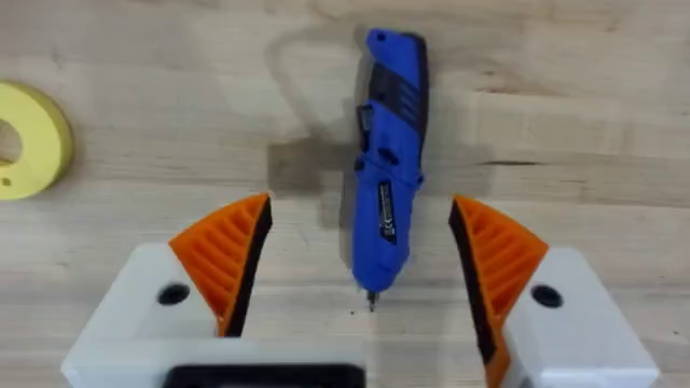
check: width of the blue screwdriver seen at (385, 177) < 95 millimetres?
yes
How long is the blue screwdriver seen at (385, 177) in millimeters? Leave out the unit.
196
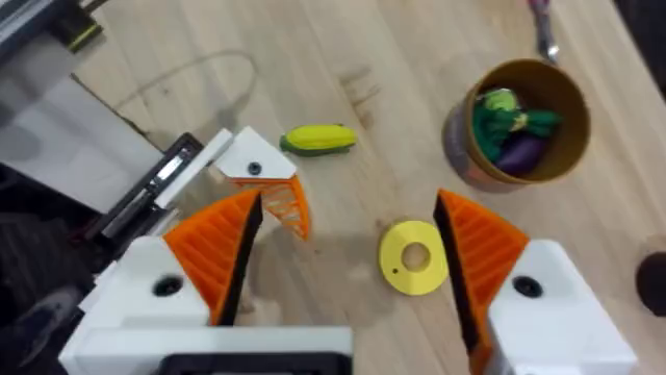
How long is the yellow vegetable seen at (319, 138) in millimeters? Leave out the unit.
92
